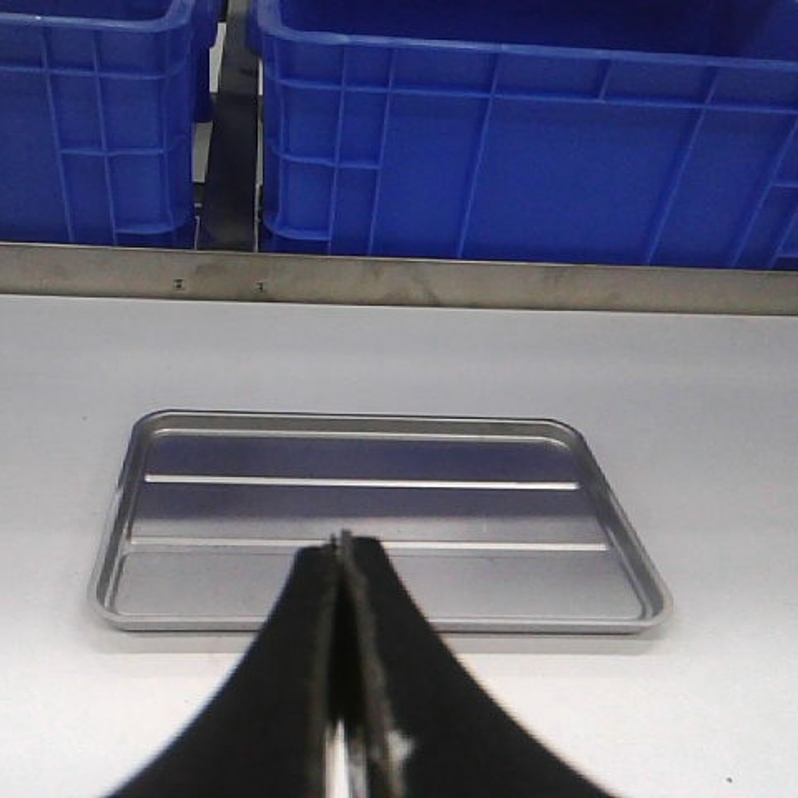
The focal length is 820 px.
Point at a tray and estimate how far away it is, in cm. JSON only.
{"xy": [502, 527], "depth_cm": 38.5}
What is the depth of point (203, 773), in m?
0.065
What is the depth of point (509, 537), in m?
0.379
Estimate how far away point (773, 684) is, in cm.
32.2
